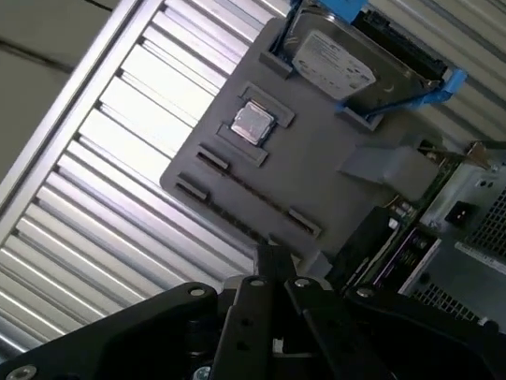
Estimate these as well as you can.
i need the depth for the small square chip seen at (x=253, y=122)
35.7cm
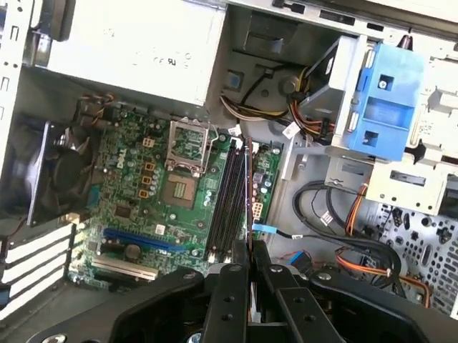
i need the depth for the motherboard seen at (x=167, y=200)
37.1cm
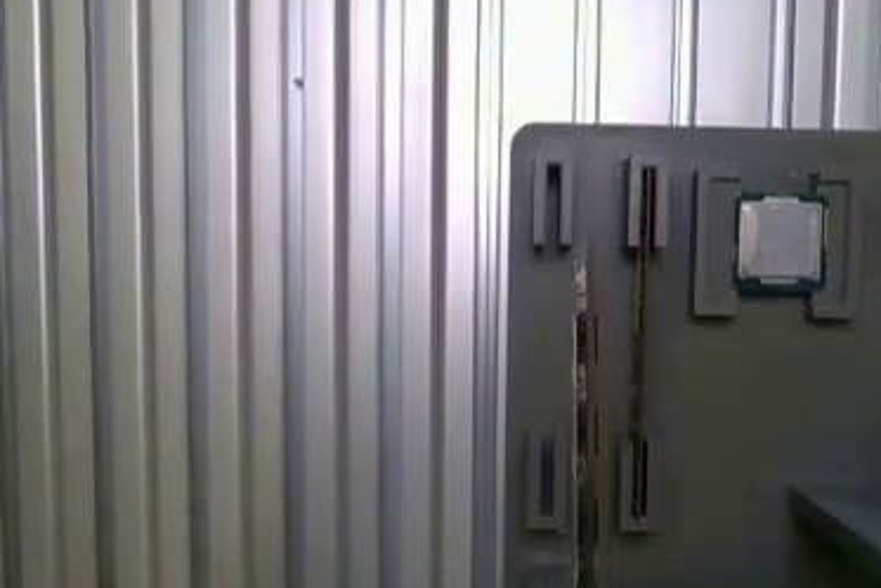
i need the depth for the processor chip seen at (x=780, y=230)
35.8cm
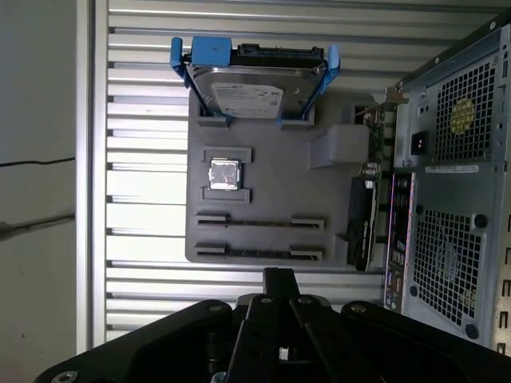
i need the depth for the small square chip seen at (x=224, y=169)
35.5cm
